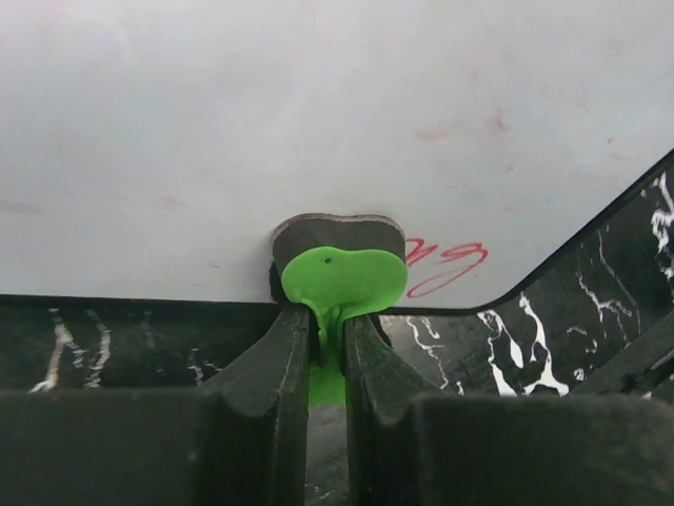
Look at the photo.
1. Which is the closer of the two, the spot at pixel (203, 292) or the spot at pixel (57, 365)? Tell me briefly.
Closer: the spot at pixel (203, 292)
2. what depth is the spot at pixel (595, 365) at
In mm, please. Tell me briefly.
About 251 mm from the camera.
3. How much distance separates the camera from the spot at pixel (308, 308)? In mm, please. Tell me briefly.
Maybe 128 mm.
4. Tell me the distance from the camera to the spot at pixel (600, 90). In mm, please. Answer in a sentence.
Its depth is about 110 mm.
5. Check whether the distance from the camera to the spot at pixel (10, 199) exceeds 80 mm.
yes
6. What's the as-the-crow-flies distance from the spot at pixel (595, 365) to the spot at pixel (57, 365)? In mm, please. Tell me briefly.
Roughly 264 mm in a straight line.
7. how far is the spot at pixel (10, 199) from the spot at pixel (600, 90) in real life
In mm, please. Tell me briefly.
About 139 mm, straight-line.
